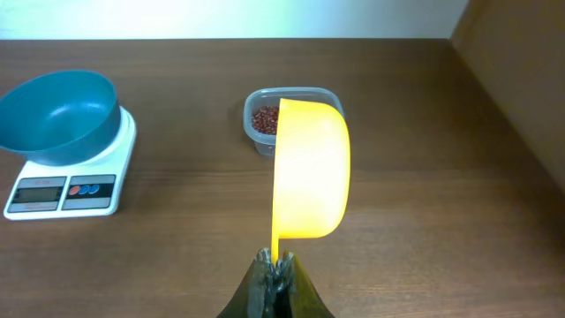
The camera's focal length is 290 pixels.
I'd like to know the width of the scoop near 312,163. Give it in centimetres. 2.7 centimetres
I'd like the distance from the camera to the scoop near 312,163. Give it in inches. 4.0 inches
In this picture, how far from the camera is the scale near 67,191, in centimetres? 42.6 centimetres
